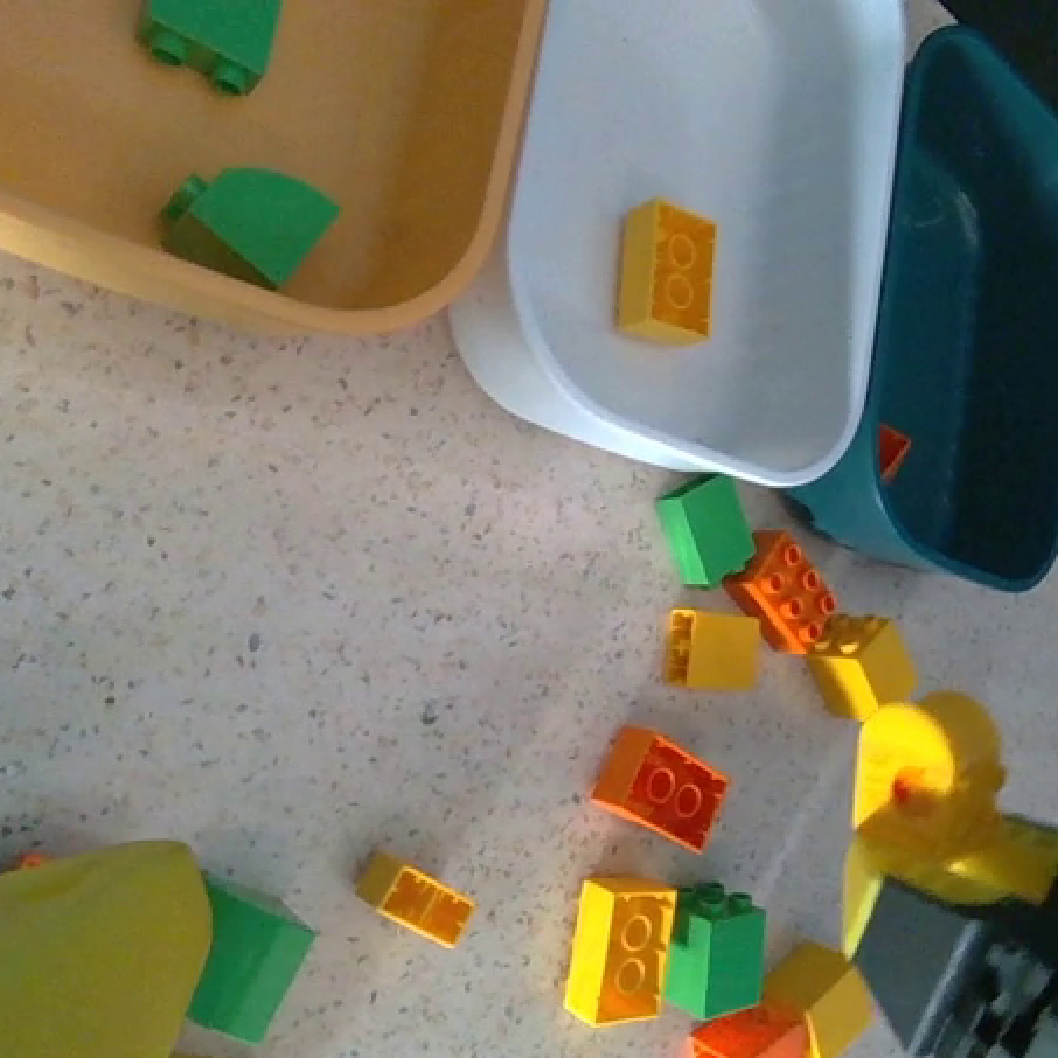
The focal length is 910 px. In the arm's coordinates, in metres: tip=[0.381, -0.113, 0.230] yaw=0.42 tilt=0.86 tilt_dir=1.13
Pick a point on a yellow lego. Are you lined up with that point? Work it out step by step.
Yellow lego: pixel (666, 267)
Going straight down, the gripper lands at: (156, 704)
Error right in the image: about 0.165 m
Error up in the image: about 0.157 m
Image right, in the arm's axes = (cos(yaw), sin(yaw)) = (cos(0.42), sin(0.42)) = (0.913, 0.408)
Image up, in the arm's axes = (-sin(yaw), cos(yaw)) = (-0.408, 0.913)
Move = error right * image right + error up * image up = 0.165 * (0.913, 0.408) + 0.157 * (-0.408, 0.913) = (0.087, 0.211) m
New position = tip + move = (0.381, -0.113) + (0.087, 0.211) = (0.468, 0.098) m
Distance to move = sqrt(0.087^2 + 0.211^2) = 0.228 m
Lined up (within 0.02 m)? 0.228 >= 0.02, so no
